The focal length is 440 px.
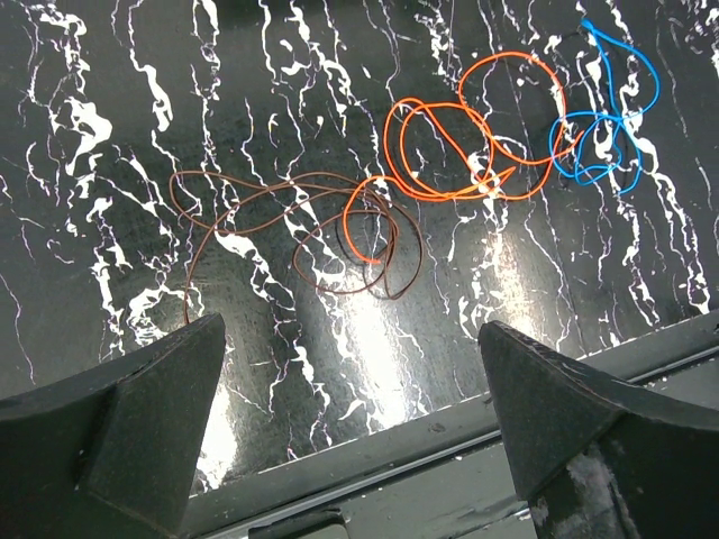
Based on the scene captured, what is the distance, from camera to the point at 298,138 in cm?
35.4

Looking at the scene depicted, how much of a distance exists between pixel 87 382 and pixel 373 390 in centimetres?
28.6

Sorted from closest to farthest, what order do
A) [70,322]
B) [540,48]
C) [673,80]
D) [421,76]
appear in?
1. [70,322]
2. [421,76]
3. [540,48]
4. [673,80]

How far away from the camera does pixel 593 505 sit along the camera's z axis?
0.082 m

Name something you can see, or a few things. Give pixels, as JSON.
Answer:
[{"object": "orange cable", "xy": [449, 145]}, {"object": "blue cable", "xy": [600, 125]}, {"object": "brown cable", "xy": [280, 212]}]

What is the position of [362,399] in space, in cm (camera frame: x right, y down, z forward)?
(0.1, 10.1, 35.1)

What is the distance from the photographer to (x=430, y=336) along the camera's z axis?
36.5 centimetres

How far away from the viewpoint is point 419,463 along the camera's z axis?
0.362 m

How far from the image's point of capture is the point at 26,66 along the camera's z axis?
31.9 cm

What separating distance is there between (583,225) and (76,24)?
448 mm

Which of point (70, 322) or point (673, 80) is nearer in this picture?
point (70, 322)

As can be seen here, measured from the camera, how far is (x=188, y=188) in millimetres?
336

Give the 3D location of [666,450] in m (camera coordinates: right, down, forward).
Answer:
(0.045, 0.026, 0.064)

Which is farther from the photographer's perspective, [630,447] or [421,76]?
[421,76]

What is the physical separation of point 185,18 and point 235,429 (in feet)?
1.063

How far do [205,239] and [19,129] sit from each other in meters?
0.153

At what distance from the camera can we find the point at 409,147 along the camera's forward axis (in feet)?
1.218

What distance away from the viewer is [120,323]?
321mm
